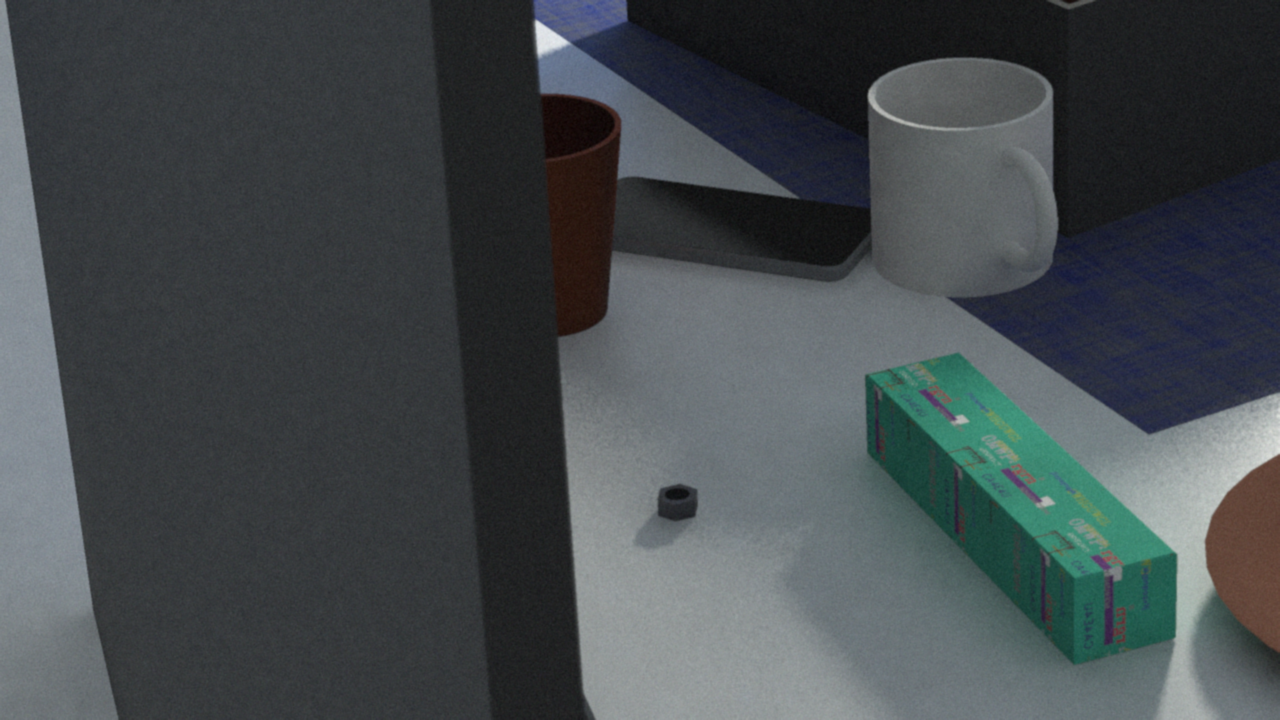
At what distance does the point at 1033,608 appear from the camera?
1434mm

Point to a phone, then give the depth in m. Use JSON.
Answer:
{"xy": [740, 229], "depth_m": 1.762}

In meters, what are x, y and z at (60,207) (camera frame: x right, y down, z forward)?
(-0.367, -0.097, 2.271)

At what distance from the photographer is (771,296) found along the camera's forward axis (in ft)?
5.622

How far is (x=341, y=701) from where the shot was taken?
3.440ft

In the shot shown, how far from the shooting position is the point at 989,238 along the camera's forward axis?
66.47 inches

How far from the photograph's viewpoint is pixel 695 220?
1.774m

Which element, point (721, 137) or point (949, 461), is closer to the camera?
point (949, 461)

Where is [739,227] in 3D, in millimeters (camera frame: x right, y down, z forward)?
(49, -65, 1764)

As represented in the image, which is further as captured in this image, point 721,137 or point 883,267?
point 721,137

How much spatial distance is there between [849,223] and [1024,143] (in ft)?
0.396

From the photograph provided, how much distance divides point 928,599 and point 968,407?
3.95 inches

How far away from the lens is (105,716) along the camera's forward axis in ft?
8.816

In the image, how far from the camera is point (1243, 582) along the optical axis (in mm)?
1431

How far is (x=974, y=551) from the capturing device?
147.9 cm

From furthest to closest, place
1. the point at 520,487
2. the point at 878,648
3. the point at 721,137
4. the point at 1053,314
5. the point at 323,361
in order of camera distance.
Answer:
the point at 721,137, the point at 1053,314, the point at 878,648, the point at 323,361, the point at 520,487

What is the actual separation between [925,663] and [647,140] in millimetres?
535

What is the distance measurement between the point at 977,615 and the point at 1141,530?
0.251 feet

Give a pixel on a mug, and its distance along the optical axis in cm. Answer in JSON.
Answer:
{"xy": [962, 179], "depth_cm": 167.3}
